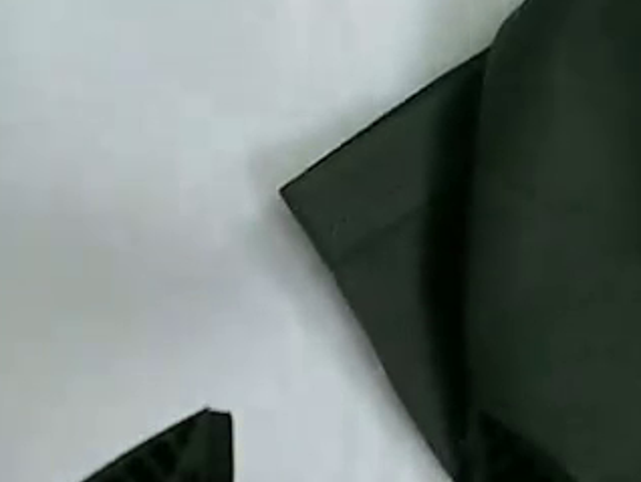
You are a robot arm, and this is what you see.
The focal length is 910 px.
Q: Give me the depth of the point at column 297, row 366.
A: 19.1 cm
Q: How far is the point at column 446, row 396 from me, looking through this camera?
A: 17.5 cm
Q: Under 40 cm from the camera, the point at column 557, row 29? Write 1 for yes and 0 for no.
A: 1
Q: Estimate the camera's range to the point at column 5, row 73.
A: 20.3 cm
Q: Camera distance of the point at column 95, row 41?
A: 19.9 cm
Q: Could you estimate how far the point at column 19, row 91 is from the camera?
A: 20.2 cm
